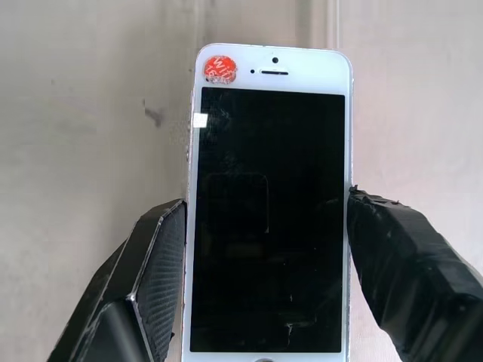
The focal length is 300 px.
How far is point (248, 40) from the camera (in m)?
0.119
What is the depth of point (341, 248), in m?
0.096
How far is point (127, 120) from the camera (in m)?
0.111
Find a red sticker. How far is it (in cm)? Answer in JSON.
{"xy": [219, 66], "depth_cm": 10.2}
